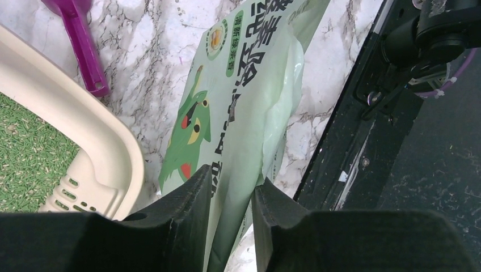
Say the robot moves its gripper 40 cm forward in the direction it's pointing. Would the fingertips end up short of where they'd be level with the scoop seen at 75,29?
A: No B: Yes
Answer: A
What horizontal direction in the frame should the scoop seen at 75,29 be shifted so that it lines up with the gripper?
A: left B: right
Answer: B
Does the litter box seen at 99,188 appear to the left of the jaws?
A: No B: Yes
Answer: B
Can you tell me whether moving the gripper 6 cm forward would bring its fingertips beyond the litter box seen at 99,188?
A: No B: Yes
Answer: B
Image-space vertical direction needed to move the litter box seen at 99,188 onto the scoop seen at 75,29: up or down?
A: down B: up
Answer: B
